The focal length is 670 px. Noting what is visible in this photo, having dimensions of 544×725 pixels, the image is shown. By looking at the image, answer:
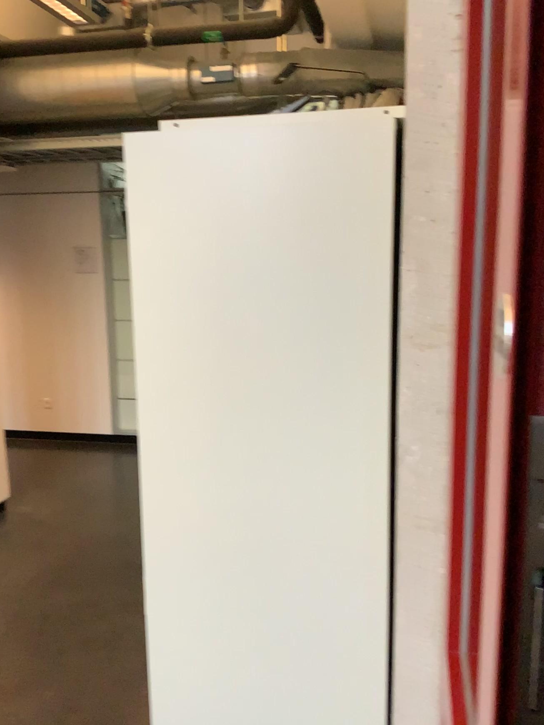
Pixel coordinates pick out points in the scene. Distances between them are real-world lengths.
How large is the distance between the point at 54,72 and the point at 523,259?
4.24 meters

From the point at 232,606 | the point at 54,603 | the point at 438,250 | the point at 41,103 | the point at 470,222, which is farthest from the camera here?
the point at 41,103

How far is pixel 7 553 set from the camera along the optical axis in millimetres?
3696

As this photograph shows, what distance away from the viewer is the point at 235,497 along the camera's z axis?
1317 millimetres

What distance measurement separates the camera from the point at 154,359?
51.5 inches

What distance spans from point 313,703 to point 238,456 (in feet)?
1.73

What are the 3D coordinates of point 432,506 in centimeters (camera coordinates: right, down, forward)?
(26, 24, 110)

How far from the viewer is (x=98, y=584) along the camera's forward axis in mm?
3381

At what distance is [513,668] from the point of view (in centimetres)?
49

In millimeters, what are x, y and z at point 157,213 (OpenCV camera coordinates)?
(-215, -282, 1248)

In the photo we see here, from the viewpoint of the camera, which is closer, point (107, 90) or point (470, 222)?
point (470, 222)

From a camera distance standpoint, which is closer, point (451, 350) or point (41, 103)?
point (451, 350)

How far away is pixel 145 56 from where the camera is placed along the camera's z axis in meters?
3.97

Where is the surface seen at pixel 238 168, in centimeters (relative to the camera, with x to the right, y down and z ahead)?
(-6, -35, 120)

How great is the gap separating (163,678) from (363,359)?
0.81 metres

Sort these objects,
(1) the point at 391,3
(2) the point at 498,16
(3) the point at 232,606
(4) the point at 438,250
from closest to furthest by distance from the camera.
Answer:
1. (2) the point at 498,16
2. (4) the point at 438,250
3. (3) the point at 232,606
4. (1) the point at 391,3

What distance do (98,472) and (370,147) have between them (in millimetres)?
4281

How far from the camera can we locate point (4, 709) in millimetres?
2469

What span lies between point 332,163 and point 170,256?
0.35 m

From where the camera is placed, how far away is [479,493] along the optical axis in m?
0.95

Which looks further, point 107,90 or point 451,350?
point 107,90

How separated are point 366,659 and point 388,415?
0.50 metres

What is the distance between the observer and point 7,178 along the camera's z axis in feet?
16.0
